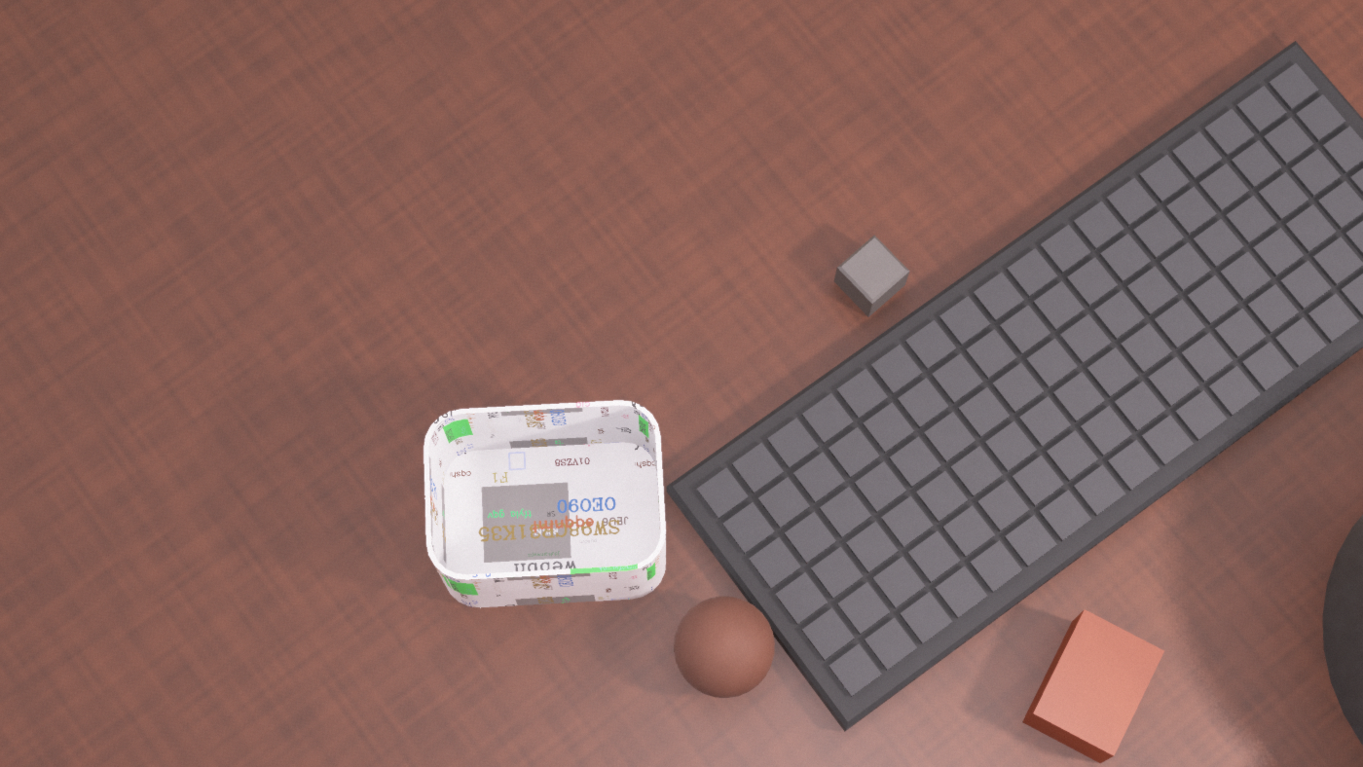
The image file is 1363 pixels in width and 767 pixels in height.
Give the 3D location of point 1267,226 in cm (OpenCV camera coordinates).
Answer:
(26.2, -7.0, 100.5)

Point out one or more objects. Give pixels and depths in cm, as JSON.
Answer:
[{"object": "block", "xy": [1093, 686], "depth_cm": 93.6}, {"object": "cube", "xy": [871, 275], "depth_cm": 99.2}]

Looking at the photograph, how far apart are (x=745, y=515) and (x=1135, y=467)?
17.1cm

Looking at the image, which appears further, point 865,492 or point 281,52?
point 281,52

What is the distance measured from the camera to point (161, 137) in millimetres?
1032

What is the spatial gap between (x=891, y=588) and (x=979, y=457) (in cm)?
7.0

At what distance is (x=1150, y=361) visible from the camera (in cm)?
98.8

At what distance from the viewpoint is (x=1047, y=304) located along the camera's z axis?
39.16 inches

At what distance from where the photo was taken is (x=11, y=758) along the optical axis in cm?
95.7

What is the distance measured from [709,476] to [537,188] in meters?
0.16

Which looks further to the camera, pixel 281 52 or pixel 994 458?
pixel 281 52

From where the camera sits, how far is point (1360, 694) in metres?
0.93

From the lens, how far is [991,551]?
37.99 inches

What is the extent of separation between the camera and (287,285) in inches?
39.90

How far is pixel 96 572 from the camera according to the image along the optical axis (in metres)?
0.98

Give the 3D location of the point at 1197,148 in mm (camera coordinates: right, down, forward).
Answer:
(233, -106, 1015)

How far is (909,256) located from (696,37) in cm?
14.4
